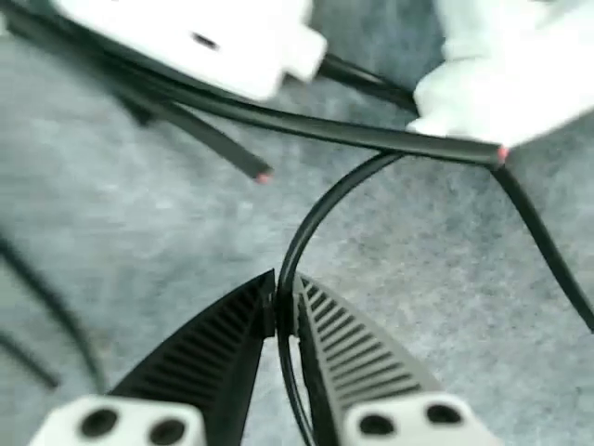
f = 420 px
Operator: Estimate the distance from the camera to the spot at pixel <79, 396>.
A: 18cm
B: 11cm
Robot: A
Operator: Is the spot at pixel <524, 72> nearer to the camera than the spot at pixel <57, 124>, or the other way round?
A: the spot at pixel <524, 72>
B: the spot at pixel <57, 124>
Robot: A
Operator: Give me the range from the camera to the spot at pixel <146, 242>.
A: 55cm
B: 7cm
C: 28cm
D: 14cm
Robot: D
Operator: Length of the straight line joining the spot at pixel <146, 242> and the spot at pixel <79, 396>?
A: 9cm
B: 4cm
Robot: A
